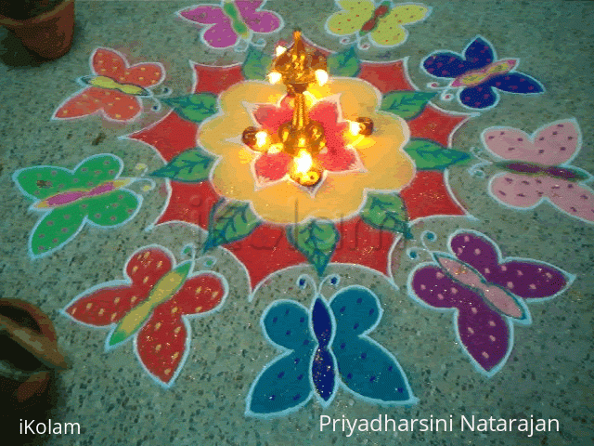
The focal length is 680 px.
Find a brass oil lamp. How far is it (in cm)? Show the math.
Location: (300, 124)
Endpoints: (298, 30), (300, 184)
Span in the image = sqrt((300 - 298)^2 + (184 - 30)^2) = 154 px
Physical span: about 28.0 cm
Distance from the camera = focal length * physical span / span in the image = 680 * 28.0 / 154 = 123.6 cm
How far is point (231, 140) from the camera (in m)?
1.303
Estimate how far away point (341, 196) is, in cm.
121.3
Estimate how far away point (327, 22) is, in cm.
155.9
